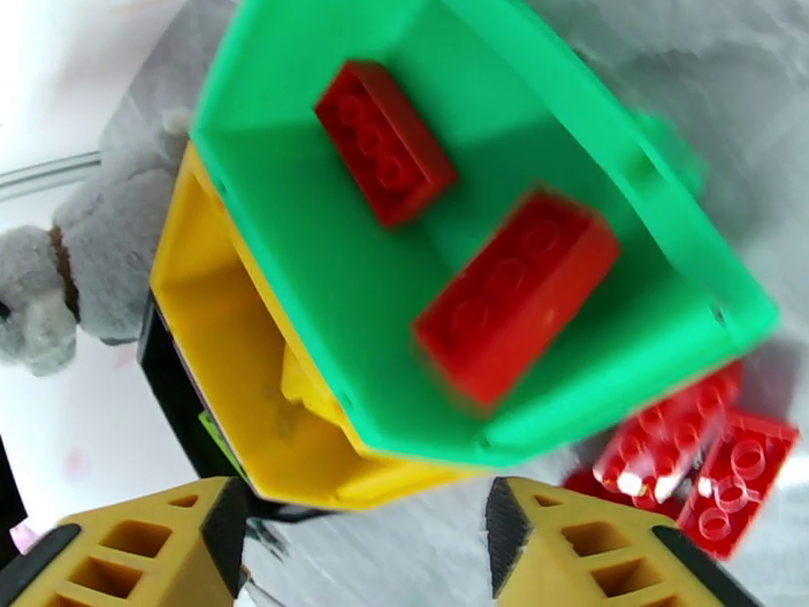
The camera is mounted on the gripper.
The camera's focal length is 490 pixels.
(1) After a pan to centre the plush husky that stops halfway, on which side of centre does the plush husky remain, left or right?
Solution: Left
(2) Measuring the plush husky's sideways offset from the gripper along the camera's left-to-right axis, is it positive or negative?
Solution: Negative
